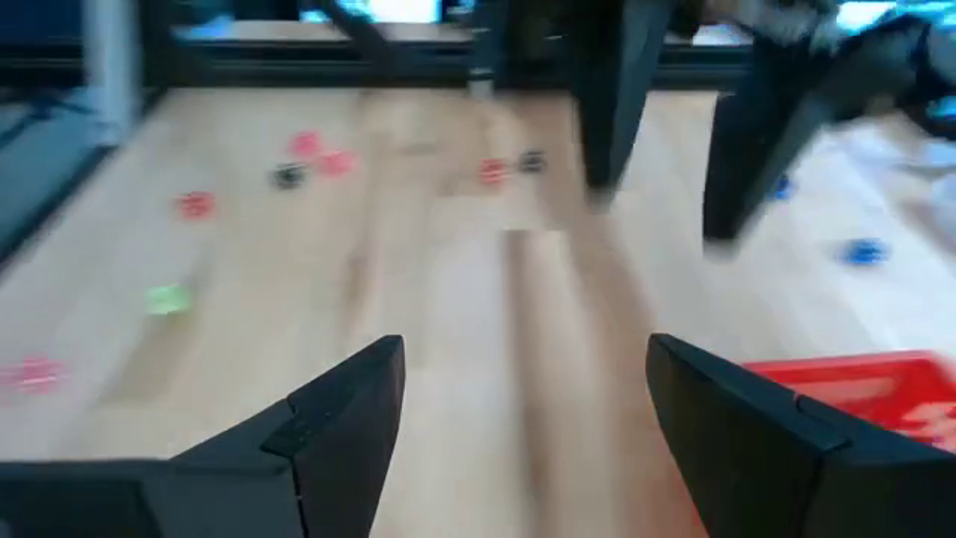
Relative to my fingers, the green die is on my left.
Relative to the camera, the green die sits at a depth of 28 centimeters.
